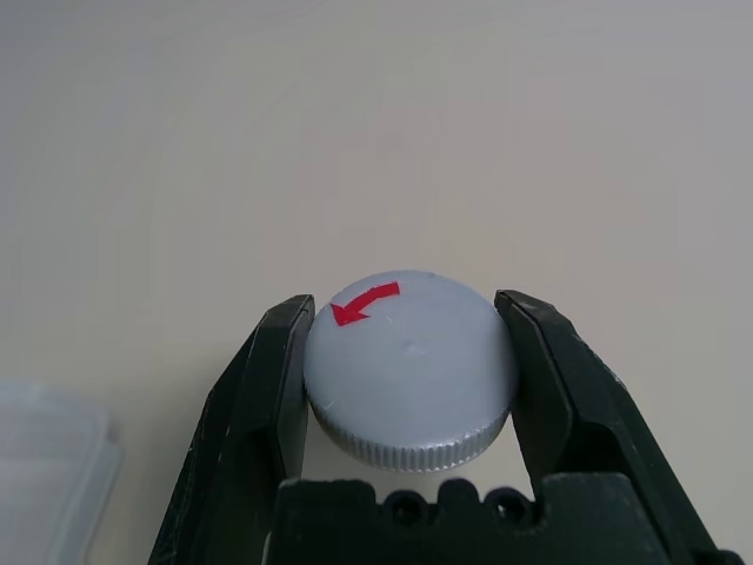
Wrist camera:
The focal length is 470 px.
the cap breadth: 0.047 m.
